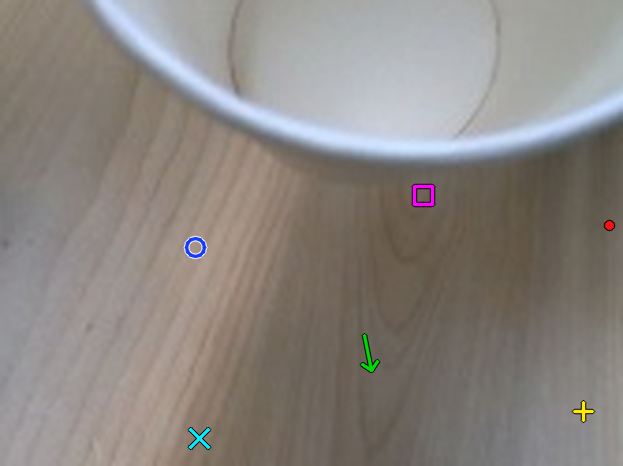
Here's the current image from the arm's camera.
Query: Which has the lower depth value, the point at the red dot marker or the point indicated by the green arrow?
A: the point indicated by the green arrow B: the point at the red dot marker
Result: A: the point indicated by the green arrow
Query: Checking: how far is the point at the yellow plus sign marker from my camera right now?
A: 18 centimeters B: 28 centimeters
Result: B: 28 centimeters
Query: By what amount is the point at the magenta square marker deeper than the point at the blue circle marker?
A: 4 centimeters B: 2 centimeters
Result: A: 4 centimeters
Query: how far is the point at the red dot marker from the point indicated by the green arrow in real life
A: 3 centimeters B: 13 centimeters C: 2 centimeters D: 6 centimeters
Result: B: 13 centimeters
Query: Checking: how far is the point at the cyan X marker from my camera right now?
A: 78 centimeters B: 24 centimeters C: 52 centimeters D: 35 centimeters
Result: B: 24 centimeters
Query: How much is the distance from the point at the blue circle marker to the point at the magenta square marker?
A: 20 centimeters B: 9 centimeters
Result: B: 9 centimeters
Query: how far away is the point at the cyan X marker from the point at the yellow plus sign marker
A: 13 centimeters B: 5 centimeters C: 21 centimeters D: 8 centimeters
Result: A: 13 centimeters
